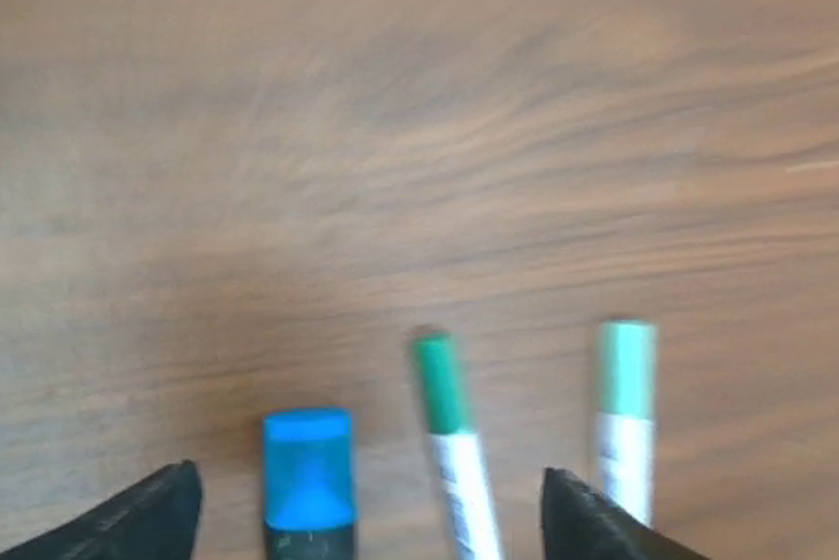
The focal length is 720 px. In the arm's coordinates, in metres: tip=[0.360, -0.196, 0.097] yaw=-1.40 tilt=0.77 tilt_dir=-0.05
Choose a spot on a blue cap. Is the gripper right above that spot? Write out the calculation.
Blue cap: pixel (307, 442)
Where the gripper would land: (331, 432)
Gap right in the image ~ -0.007 m
Gap up in the image ~ -0.003 m
Image right, in the arm's axes = (cos(yaw), sin(yaw)) = (cos(-1.40), sin(-1.40)) = (0.170, -0.985)
Image up, in the arm's axes = (-sin(yaw), cos(yaw)) = (0.985, 0.170)
Move = gap right * image right + gap up * image up = -0.007 * (0.170, -0.985) + (-0.003) * (0.985, 0.170) = (-0.004, 0.006) m
Target = tip + move = (0.360, -0.196) + (-0.004, 0.006) = (0.356, -0.190) m
Distance to move = sqrt((-0.004)**2 + 0.006**2) = 0.007 m
Lined up (within 0.02 m)? 0.007 < 0.02, so yes
